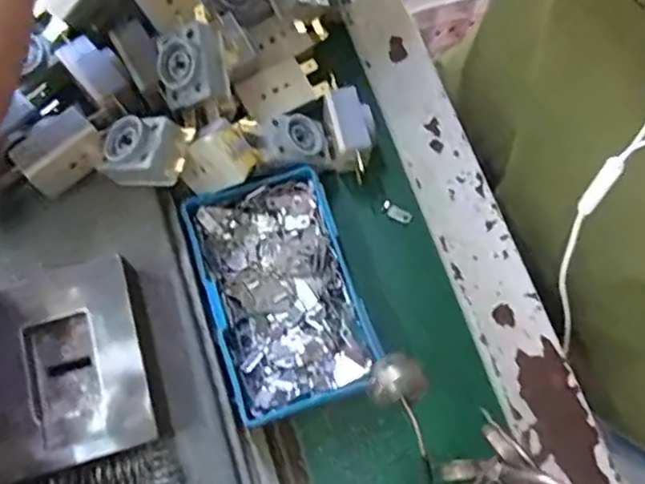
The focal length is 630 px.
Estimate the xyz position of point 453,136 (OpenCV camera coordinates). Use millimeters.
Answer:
(74, -59, 354)

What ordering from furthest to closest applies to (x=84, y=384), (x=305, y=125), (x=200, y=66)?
(x=305, y=125), (x=200, y=66), (x=84, y=384)

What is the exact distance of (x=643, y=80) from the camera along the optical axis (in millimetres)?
268

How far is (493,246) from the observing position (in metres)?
0.34

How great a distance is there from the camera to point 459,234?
0.34m

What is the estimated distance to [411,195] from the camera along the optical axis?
1.147 feet

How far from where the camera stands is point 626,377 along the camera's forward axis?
0.33 metres

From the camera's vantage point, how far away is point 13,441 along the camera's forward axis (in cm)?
25.3

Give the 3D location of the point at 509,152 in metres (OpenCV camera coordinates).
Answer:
(0.107, -0.051, 0.362)

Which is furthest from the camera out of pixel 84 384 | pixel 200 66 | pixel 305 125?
pixel 305 125

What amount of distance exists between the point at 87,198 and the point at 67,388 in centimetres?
9.3

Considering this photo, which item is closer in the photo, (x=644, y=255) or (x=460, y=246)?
(x=644, y=255)

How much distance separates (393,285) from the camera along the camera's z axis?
34.5 centimetres

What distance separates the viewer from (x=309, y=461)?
303 millimetres

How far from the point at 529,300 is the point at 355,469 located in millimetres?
123

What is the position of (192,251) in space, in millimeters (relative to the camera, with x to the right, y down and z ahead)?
(-64, 5, 311)

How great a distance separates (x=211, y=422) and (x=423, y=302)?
0.13 meters

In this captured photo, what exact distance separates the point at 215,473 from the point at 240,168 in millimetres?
138

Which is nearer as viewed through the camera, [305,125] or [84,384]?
[84,384]

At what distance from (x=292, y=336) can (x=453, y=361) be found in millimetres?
92

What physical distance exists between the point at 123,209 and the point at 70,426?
104 mm

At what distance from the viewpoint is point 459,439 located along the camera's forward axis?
325 mm

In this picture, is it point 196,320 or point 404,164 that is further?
point 404,164
